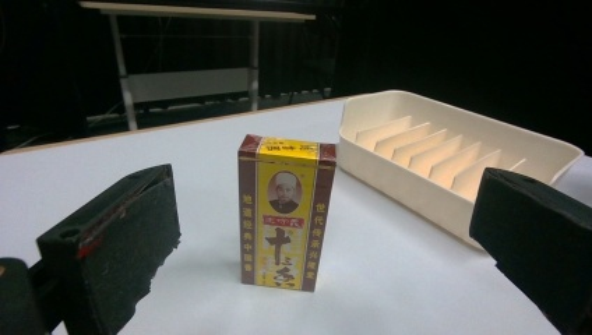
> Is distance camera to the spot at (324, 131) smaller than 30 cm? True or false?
false
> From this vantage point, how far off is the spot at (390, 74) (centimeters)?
124 cm
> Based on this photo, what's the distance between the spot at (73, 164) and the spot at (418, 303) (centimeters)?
41 cm
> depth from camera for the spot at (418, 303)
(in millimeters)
244 mm
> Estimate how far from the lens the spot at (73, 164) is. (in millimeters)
373 mm
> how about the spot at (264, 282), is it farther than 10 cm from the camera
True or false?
true
